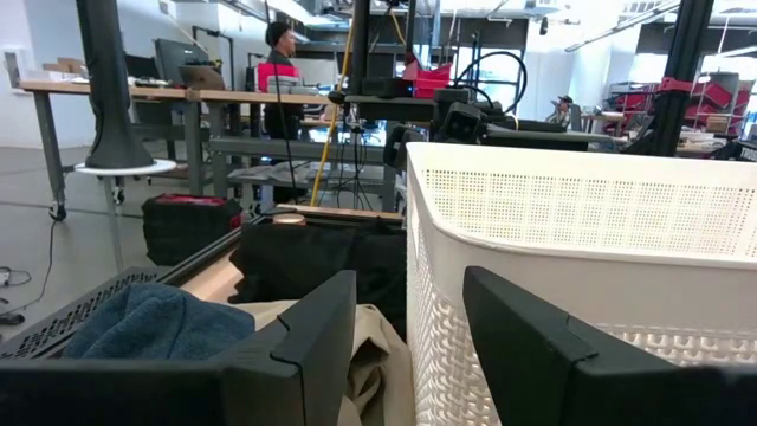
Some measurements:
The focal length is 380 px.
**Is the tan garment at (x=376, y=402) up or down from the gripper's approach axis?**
down

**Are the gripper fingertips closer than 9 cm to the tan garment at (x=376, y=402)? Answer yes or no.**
no

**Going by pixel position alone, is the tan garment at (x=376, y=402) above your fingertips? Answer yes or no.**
no

